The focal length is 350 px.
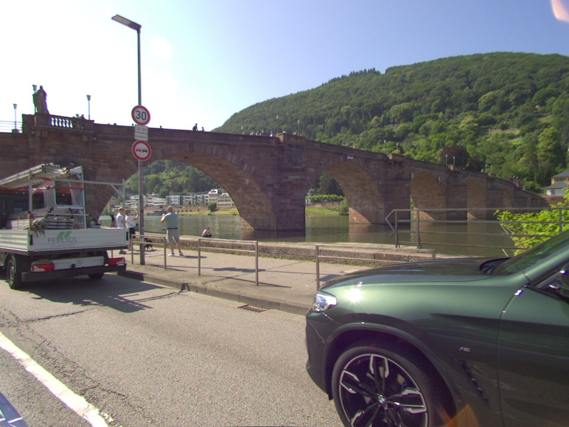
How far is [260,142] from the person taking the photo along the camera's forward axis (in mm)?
45360

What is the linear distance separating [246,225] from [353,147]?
76.2 ft

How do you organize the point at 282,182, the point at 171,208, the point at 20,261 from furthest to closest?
the point at 282,182 > the point at 171,208 > the point at 20,261

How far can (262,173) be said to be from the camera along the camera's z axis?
45.6 m

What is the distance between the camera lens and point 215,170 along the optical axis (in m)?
46.3

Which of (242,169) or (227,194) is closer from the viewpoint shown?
(242,169)

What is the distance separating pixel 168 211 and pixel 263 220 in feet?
121

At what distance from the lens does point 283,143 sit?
47.0 metres

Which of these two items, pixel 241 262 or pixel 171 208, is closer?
pixel 241 262

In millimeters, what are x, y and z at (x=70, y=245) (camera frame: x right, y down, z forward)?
(-4320, 626, 6980)

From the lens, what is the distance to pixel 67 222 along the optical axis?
23.3 feet

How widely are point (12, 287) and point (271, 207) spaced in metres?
39.8

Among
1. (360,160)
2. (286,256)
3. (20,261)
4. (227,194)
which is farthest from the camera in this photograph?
(360,160)

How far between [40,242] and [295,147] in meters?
44.5

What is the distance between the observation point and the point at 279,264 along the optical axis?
9.67 m

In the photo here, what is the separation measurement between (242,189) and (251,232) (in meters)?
6.50

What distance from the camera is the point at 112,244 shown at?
771 centimetres

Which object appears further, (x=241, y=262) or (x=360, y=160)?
(x=360, y=160)

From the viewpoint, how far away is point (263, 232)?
4929 centimetres

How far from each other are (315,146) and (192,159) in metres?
19.0

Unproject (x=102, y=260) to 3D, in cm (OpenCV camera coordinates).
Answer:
(-407, 102, 775)

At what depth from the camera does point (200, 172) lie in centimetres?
4812

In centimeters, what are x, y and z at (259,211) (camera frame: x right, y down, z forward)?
(-351, -24, 4918)
